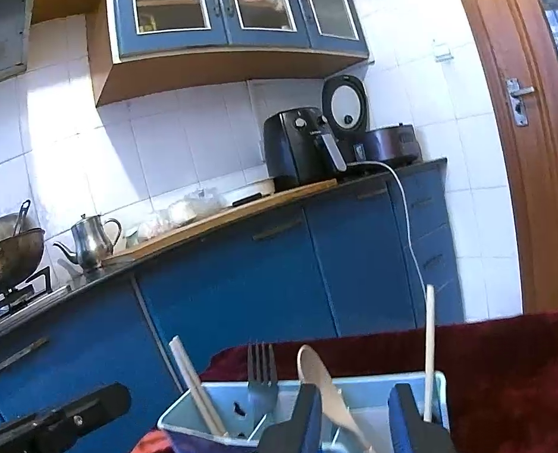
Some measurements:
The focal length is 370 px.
How far is the light blue utensil caddy at (185, 419) from where the picture was taken? Round it. Tell me briefly.
Answer: Close to 10 in.
Where along the depth axis is the metal fork at (261, 371), counting from the camera? Round it. Tell me briefly.
Answer: 9 in from the camera.
At what distance from the camera does pixel (85, 338) appear? Round it. Tell me briefly.
Answer: Somewhere near 24 in.
I need the actual distance from the single pale chopstick at (429, 348) to the light blue utensil caddy at (185, 419), not the on-screen one. Round it. Tell me briefly.
Answer: Approximately 7 in.
What's the distance from my viewpoint to the single pale chopstick at (429, 348)? Round it. Tell me briefly.
Answer: Approximately 7 in.
Along the viewing direction, how far away is pixel (553, 306)? Round it. Tell me briefly.
Answer: Somewhere near 44 in.
